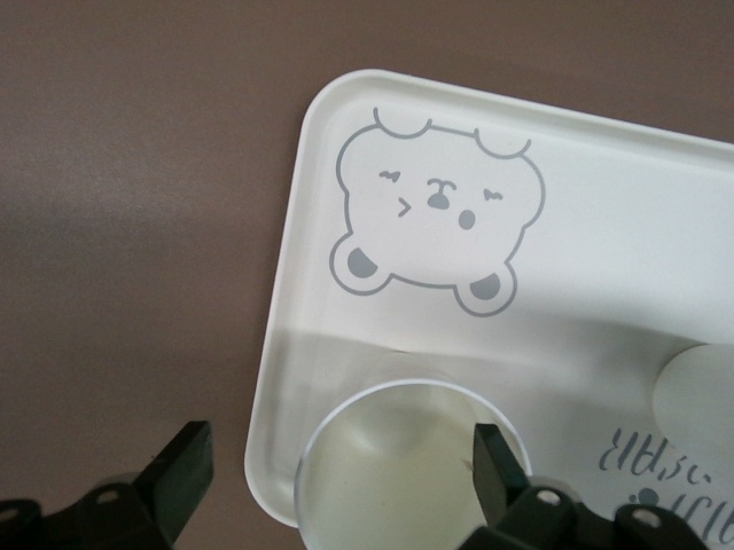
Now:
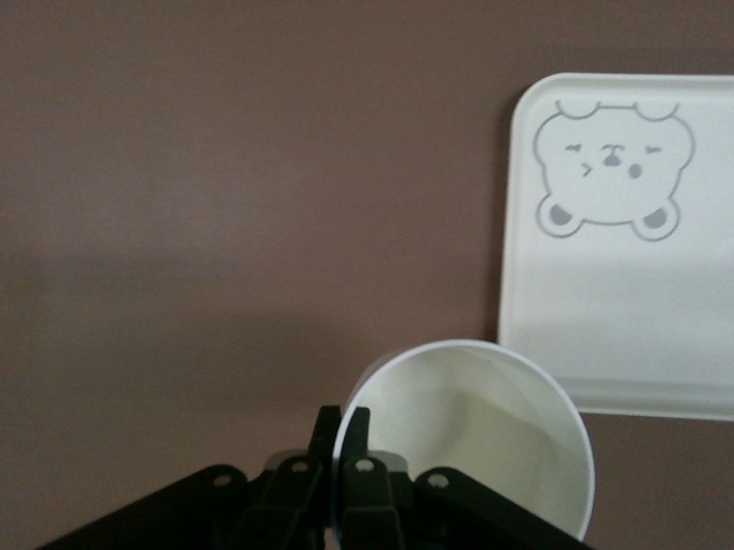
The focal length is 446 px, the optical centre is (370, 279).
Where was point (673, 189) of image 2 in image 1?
[512, 251]
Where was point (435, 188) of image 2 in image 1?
[197, 201]
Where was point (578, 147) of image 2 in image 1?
[396, 175]
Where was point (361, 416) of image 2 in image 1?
on the gripper
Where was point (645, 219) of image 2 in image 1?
[472, 285]
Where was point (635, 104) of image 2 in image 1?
[477, 132]
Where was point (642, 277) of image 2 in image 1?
[460, 362]
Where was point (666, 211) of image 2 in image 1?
[501, 279]
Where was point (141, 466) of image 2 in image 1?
out of view
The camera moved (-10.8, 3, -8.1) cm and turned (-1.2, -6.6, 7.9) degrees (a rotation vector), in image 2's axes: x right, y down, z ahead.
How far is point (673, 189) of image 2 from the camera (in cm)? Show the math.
Same point in image 1: (512, 251)
Lens distortion: small
Without the rotation = (512, 251) rotated by (1.2, 6.6, -7.9) degrees = (565, 216)
Parallax in x = 565 - 673 = -108 px
Pixels from centre = 565 - 370 = 195 px
Depth = (focal length * move right - pixels from centre * move ahead) / parallax = (446 * (-10.8) - 195 * (-8.1)) / (-108) = (-4816.8 - (-1579.5)) / (-108) = -3237.3 / (-108) = 30.0 cm
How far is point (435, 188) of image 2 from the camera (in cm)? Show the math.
Same point in image 1: (197, 201)
Lens distortion: small
Without the rotation = (197, 201) rotated by (1.2, 6.6, -7.9) degrees = (244, 215)
Parallax in x = 244 - 435 = -191 px
Pixels from centre = 244 - 370 = -126 px
Depth = (focal length * move right - pixels from centre * move ahead) / parallax = (446 * (-10.8) - (-126) * (-8.1)) / (-191) = (-4816.8 - 1020.6) / (-191) = -5837.4 / (-191) = 30.6 cm
